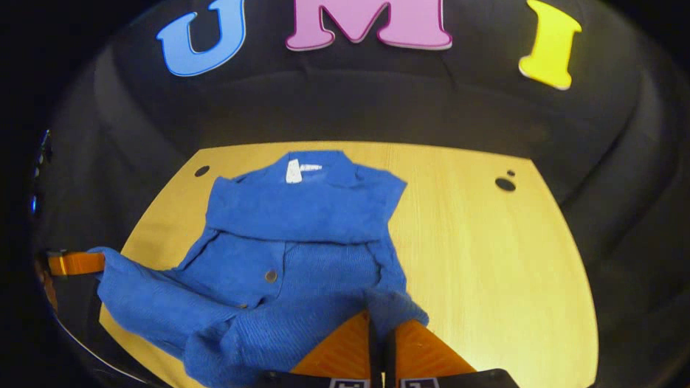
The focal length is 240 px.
Prompt: Looking at this photo, what's the depth of the spot at pixel (x=355, y=77)? Measure in centimetres. Round it. Reply in plain English.
Response: The spot at pixel (x=355, y=77) has a depth from the camera of 49 centimeters.

Prompt: Give the range difference of the spot at pixel (x=474, y=251) relative to the spot at pixel (x=466, y=288). Measure in centimetres. Round it. Reply in plain English.
Response: Relative to the camera, the spot at pixel (x=474, y=251) is deeper than the spot at pixel (x=466, y=288) by 5 centimeters.

Prompt: Order the spot at pixel (x=218, y=217) and the spot at pixel (x=319, y=293) by distance to the camera: which is closest? Reply in plain English.
Response: Checking the spot at pixel (x=218, y=217) against the spot at pixel (x=319, y=293), the one with less depth is the spot at pixel (x=319, y=293).

Prompt: The spot at pixel (x=469, y=271) is how far from the camera? Measure in centimetres. Round it. Reply in plain English.
Response: The range from the camera to the spot at pixel (x=469, y=271) is 31 centimeters.

Prompt: Tell me how far into the scene the spot at pixel (x=209, y=132) sits, measured from the camera. Measure in centimetres. Round it. Reply in plain English.
Response: The camera sees the spot at pixel (x=209, y=132) at a depth of 69 centimeters.

Prompt: If you stretched a string from the spot at pixel (x=474, y=251) straight to the spot at pixel (x=218, y=217), how long would it be? Measure in centimetres. Round it. Reply in plain English.
Response: A string stretched from the spot at pixel (x=474, y=251) to the spot at pixel (x=218, y=217) would measure 50 centimeters.

